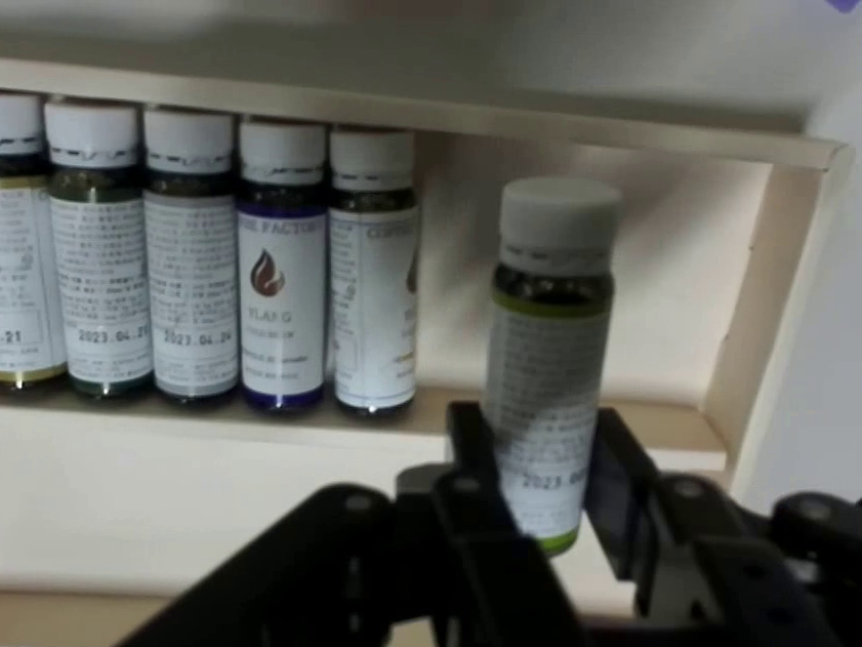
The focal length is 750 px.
<question>If the camera were pointing due south, would the white cap seen at (558, 208) be east or west of the white-capped bottle seen at (371, 155)?
a) west b) east</question>
<answer>a</answer>
<question>If a pointer landed on the white-capped bottle seen at (371, 155) when it was meant for the white cap seen at (558, 208), which direction would correct it, right or left?
a) right b) left</question>
<answer>a</answer>
